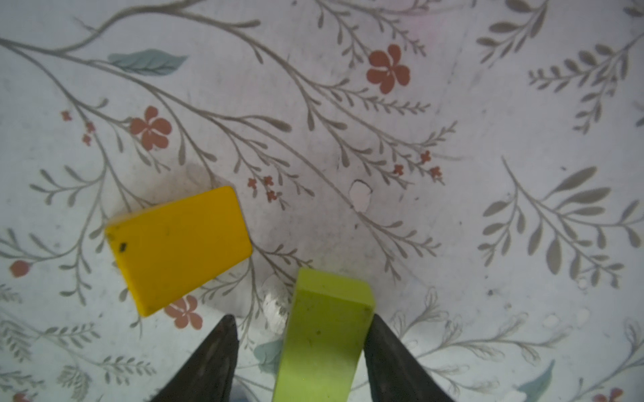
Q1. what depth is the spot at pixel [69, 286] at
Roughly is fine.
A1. 11 centimetres

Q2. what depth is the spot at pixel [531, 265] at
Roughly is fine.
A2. 9 centimetres

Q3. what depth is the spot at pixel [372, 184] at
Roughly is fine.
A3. 9 centimetres

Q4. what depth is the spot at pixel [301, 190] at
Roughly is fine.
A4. 9 centimetres

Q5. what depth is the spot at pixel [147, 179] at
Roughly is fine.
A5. 9 centimetres

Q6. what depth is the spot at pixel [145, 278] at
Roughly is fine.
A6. 7 centimetres

